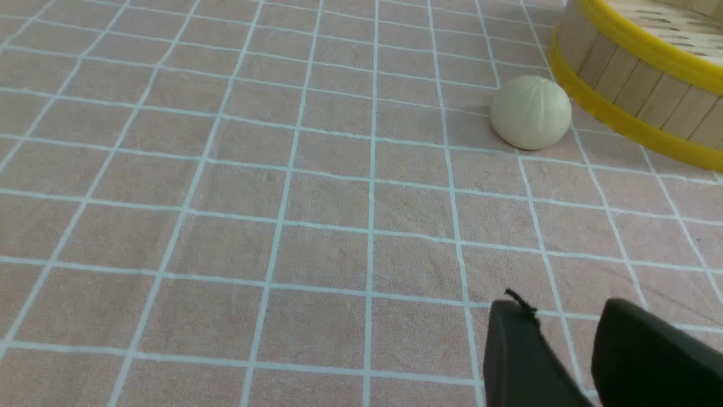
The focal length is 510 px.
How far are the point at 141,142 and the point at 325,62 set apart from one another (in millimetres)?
147

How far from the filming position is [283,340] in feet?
0.720

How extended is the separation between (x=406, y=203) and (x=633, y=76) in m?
0.188

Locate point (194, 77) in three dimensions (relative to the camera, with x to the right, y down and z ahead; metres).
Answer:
(-0.113, -0.088, 0.339)

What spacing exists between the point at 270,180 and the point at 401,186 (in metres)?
0.075

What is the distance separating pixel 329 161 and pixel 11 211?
162mm

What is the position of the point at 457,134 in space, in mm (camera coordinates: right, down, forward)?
(62, -50, 340)

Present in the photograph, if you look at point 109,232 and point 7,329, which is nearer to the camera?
point 7,329

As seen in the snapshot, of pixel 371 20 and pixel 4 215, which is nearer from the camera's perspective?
pixel 4 215

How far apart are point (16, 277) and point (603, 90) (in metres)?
0.371

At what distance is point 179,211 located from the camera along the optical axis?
0.855 ft

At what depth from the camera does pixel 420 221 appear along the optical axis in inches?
11.03

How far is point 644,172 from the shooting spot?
34.0 cm

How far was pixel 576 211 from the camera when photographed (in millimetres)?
305

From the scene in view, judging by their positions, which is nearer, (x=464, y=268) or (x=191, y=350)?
(x=191, y=350)

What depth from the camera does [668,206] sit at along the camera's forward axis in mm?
320

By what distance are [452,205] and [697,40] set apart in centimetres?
30.3

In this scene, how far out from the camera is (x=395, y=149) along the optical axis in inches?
12.56

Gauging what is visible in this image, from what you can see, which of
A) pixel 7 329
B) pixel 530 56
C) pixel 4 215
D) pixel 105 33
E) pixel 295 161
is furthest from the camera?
pixel 530 56

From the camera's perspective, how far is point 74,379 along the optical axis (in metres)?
0.196

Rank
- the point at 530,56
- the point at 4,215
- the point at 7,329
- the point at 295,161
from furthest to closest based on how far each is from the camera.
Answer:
the point at 530,56, the point at 295,161, the point at 4,215, the point at 7,329

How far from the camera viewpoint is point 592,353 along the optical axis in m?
0.113

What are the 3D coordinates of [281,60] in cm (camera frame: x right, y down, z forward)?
(-6.0, -10.8, 36.9)
